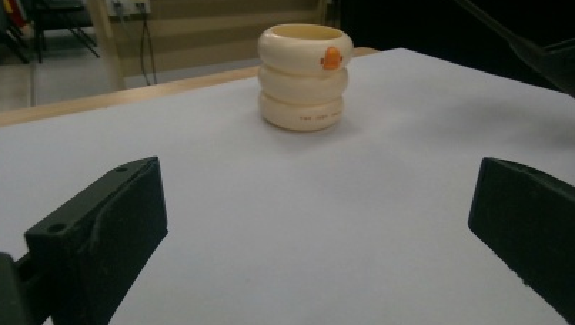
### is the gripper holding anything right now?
No, the jaws are empty.

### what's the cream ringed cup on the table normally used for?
A cup like that is normally used for holding drinks or small items.

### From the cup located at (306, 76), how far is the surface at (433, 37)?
121.5 cm

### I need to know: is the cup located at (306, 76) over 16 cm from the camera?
yes

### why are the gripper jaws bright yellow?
They aren't yellow, the jaws are a dark, nearly black color.

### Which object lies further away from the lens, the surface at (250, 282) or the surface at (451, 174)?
the surface at (451, 174)

